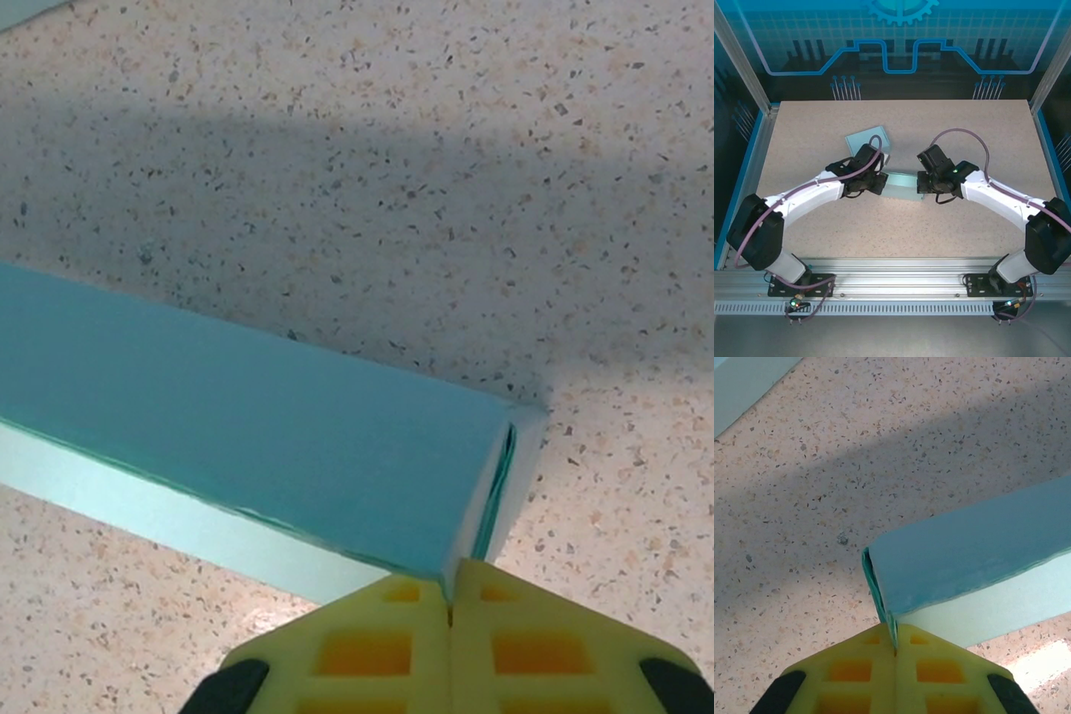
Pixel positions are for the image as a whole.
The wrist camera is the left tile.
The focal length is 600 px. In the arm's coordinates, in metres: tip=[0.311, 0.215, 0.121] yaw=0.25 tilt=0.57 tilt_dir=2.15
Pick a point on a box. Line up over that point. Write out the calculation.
Box: at (228, 430)
Going straight down, the gripper lands at: (518, 501)
Offset right in the picture ≈ -0.031 m
Offset up in the picture ≈ 0.027 m
Picture right, in the arm's axes = (cos(yaw), sin(yaw)) = (cos(0.25), sin(0.25)) = (0.969, 0.247)
Picture up, in the arm's axes = (-sin(yaw), cos(yaw)) = (-0.247, 0.969)
Move = offset right * picture right + offset up * picture up = -0.031 * (0.969, 0.247) + 0.027 * (-0.247, 0.969) = (-0.037, 0.019) m
Goal = tip + move = (0.311, 0.215) + (-0.037, 0.019) = (0.274, 0.234) m
Length of the move = sqrt((-0.037)^2 + 0.019^2) = 0.042 m
Lined up before moving (within 0.02 m)? 0.042 >= 0.02, so no
